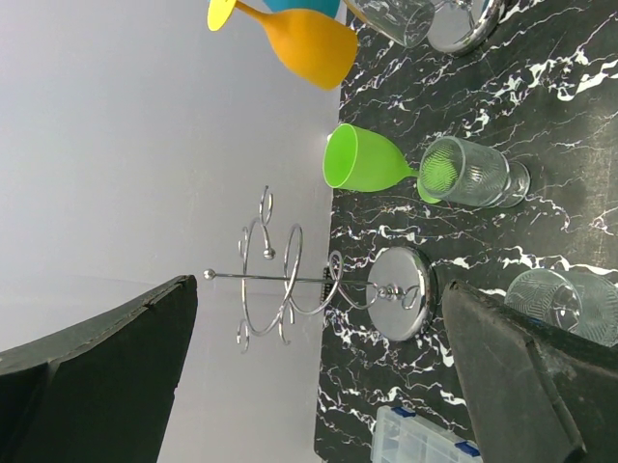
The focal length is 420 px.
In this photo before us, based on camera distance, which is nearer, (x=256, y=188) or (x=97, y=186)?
(x=97, y=186)

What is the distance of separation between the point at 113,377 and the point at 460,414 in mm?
527

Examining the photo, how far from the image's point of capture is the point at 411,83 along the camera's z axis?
683 millimetres

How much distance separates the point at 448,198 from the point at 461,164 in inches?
1.57

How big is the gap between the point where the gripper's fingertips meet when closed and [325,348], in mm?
718

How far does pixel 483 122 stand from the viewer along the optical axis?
1.777 ft

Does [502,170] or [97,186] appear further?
[97,186]

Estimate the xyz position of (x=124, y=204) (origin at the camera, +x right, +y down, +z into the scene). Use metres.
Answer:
(-0.306, -0.044, 0.702)

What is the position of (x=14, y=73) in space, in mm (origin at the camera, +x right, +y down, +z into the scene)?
(-442, -237, 639)

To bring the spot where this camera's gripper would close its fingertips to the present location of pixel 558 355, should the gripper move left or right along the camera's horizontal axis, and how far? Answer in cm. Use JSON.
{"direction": "right", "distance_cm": 4.5}

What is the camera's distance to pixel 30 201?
2.104ft

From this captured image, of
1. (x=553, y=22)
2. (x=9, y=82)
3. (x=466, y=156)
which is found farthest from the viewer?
(x=9, y=82)

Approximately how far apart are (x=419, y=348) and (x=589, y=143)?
0.343 metres

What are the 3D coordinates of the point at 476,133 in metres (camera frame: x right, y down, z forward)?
(0.224, -0.131, 0.548)

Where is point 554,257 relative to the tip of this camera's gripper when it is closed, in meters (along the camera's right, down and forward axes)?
(0.260, 0.008, 0.285)

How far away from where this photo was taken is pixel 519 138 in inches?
19.22

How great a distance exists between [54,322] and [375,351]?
507mm

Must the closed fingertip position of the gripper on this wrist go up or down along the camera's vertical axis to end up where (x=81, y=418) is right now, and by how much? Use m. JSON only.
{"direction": "down", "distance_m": 0.017}

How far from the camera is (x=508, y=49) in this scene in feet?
1.696

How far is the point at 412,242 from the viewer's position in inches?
25.12

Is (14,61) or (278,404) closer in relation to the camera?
(14,61)

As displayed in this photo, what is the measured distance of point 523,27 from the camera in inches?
19.72

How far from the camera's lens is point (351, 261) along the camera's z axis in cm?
78.2

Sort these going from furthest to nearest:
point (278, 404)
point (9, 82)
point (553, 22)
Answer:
1. point (278, 404)
2. point (9, 82)
3. point (553, 22)

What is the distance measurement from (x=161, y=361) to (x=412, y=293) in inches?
20.48

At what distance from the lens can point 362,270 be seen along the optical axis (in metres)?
0.748

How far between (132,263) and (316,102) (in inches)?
18.93
